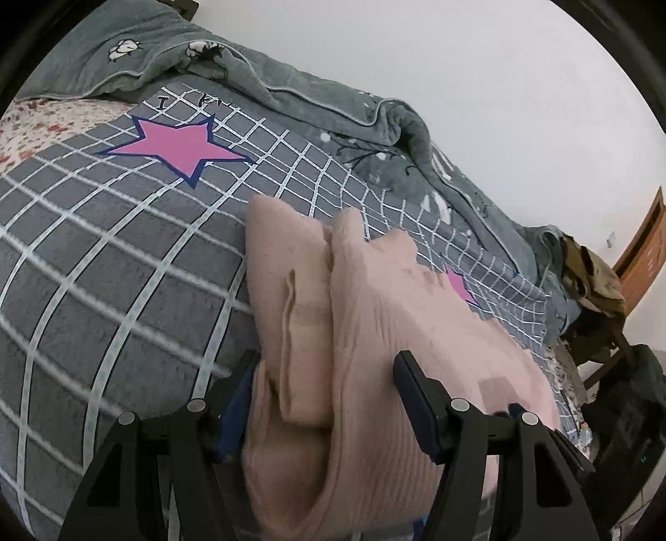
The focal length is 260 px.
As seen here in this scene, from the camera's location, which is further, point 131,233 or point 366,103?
point 366,103

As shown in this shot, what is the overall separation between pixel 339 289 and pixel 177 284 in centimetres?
8.4

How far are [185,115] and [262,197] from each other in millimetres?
246

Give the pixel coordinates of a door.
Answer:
(643,249)

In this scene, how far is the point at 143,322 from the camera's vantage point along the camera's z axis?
92 mm

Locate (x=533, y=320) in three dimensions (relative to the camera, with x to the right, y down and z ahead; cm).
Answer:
(57.1, 8.7, 54.5)

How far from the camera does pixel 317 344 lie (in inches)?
4.33

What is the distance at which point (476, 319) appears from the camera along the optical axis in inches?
11.68

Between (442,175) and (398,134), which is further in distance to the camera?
(442,175)

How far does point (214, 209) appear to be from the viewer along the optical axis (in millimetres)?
176

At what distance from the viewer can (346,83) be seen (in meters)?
0.62

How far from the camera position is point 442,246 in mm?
474

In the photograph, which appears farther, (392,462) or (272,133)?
(272,133)

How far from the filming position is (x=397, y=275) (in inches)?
9.04

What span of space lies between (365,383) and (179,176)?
0.21 meters

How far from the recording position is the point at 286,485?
0.245 ft

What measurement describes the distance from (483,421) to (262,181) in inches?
11.11

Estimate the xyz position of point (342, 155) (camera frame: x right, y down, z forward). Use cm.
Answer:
(2.4, -24.0, 41.3)
